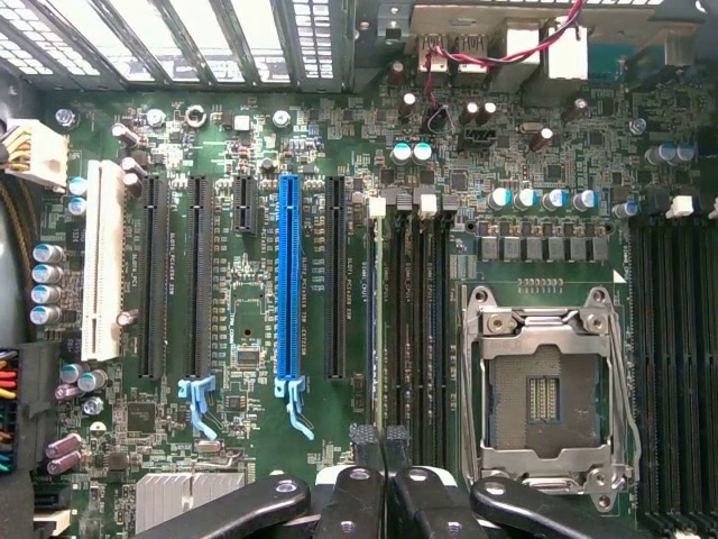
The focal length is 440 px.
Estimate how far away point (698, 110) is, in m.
0.215
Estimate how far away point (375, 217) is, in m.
0.189
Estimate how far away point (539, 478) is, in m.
0.198
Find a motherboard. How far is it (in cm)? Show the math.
Position in the image: (320, 266)
Edges: (36, 313), (644, 298)
Apparent size = sqrt((644 - 36)^2 + (313 - 298)^2) = 608 px
True size: about 27.7 cm
Distance from the camera = focal length * true size / apparent size = 440 * 27.7 / 608 = 20.0 cm
